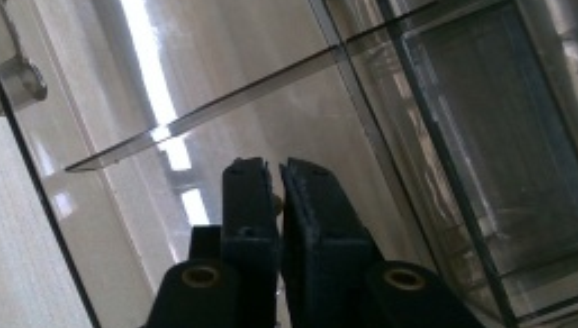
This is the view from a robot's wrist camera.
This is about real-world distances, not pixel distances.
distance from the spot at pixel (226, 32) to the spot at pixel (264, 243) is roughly 0.092 m
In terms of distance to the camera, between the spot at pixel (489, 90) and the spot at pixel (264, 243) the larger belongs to the spot at pixel (489, 90).
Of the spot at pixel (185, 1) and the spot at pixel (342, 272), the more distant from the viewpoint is the spot at pixel (185, 1).
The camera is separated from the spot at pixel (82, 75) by 0.145 m.
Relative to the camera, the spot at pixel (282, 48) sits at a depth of 0.149 m.
